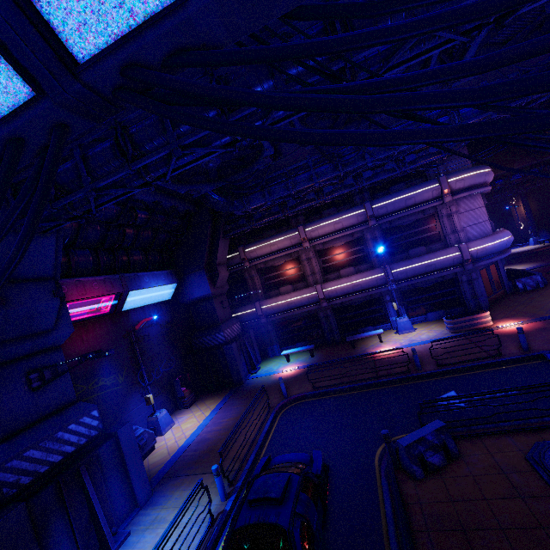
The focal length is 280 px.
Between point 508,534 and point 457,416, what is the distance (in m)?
4.38

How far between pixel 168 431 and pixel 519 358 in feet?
55.9

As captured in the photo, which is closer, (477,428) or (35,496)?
(35,496)

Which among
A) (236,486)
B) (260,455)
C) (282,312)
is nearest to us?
(236,486)

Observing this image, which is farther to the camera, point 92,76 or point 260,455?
point 260,455

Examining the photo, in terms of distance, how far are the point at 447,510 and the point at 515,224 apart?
5186cm

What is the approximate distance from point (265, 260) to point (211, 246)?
186 inches

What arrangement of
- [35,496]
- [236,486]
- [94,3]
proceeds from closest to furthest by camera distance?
[94,3] → [35,496] → [236,486]

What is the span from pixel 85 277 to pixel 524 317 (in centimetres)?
2314

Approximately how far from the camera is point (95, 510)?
7918mm

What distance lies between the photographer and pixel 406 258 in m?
19.8

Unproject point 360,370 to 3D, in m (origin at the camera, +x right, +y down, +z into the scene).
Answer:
(4.66, 5.22, 14.98)

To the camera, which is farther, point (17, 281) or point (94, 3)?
point (17, 281)

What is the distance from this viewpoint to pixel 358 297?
68.7ft

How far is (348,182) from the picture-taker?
17172 mm

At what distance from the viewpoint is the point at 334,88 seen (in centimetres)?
219

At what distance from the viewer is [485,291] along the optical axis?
19.1 meters

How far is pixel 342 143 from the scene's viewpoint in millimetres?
2080

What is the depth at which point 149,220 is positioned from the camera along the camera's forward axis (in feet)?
50.3

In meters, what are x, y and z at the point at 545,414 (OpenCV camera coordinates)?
(8.27, 4.27, 8.41)

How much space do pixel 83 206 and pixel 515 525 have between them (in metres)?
12.3

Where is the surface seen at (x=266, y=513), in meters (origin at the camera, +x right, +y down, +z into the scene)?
(-0.17, 5.03, 5.80)

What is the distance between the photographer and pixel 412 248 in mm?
19734
